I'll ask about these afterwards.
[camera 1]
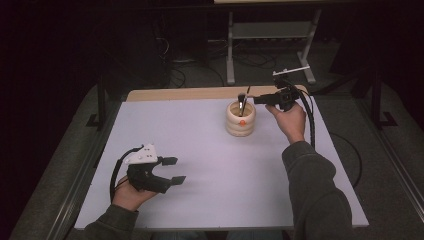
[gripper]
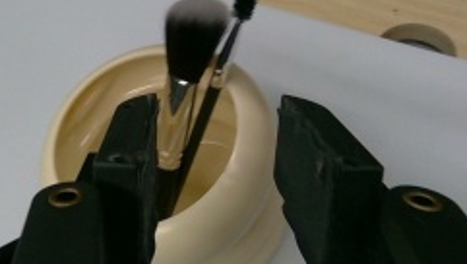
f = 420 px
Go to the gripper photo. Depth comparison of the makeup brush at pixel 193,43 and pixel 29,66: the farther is pixel 29,66.
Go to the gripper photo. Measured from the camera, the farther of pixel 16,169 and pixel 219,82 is pixel 16,169.
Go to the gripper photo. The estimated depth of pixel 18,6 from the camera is 0.370m.
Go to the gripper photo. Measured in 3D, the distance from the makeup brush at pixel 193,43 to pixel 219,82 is 0.024m.
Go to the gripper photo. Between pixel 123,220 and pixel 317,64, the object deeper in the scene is pixel 317,64.
